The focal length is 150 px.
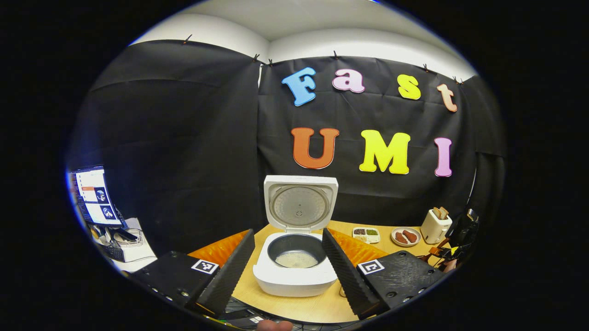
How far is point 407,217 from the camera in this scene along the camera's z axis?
71.7 cm

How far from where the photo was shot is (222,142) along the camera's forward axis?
795 millimetres

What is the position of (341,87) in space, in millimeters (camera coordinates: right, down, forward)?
(309, -602, 793)

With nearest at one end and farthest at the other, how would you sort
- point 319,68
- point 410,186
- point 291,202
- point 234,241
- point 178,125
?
point 234,241, point 291,202, point 178,125, point 410,186, point 319,68

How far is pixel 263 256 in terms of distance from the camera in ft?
1.146

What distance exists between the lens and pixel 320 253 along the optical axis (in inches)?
16.53

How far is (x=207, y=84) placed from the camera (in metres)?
0.614

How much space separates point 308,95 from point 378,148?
600 mm

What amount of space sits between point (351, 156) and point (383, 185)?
0.950ft

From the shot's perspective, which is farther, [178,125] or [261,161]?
[261,161]

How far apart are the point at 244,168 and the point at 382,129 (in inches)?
36.40

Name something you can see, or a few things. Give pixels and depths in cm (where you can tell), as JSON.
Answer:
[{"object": "white rice cooker", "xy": [294, 276], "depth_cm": 25.4}, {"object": "monitor", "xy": [94, 195]}]

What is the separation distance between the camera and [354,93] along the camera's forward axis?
76.6 centimetres

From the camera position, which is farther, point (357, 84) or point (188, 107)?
point (357, 84)

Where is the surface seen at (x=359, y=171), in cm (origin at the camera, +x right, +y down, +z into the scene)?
(39.5, 2.4, 83.0)

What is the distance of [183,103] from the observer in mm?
534

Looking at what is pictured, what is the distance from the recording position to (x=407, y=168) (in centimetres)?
70.3

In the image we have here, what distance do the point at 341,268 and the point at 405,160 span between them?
0.902 meters
